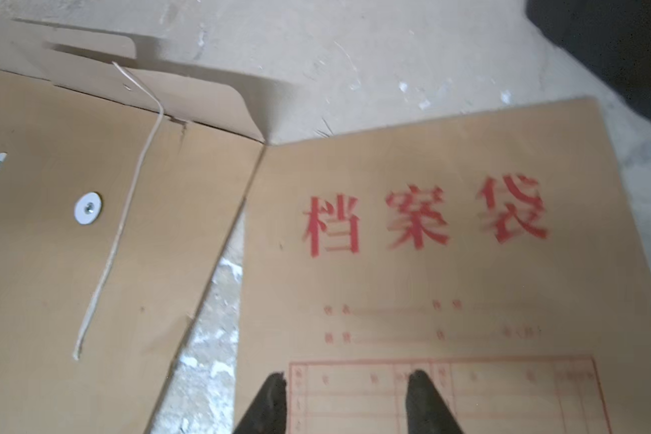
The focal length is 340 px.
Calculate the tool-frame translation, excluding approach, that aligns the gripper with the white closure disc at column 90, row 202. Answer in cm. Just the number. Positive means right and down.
(-20.4, 3.5)
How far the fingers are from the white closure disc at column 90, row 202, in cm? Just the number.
27.1
